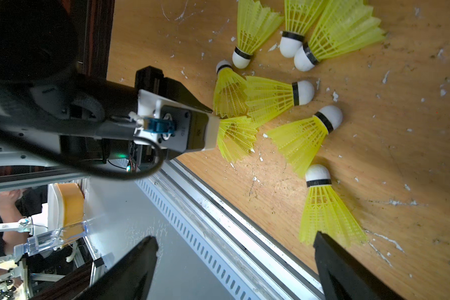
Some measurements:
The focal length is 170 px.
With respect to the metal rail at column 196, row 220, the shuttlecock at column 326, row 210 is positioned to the right in the frame.
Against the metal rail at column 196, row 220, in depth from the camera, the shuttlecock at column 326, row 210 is closer.
